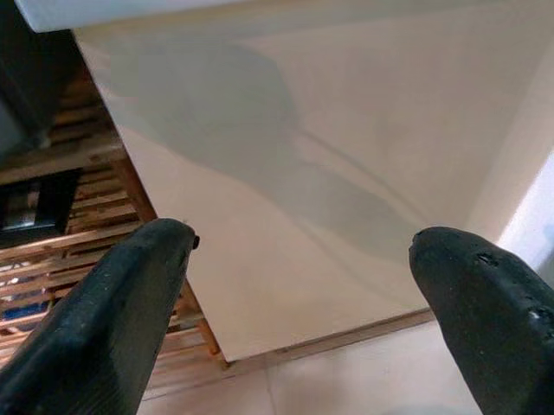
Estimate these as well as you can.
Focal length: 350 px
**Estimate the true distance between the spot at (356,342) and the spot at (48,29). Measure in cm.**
80.1cm

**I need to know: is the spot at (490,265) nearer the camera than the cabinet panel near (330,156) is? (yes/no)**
yes

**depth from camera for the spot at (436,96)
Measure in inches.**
13.4in

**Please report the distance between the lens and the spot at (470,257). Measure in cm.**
7.6cm

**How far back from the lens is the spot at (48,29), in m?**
0.232m

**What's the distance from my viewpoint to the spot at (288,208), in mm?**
406mm

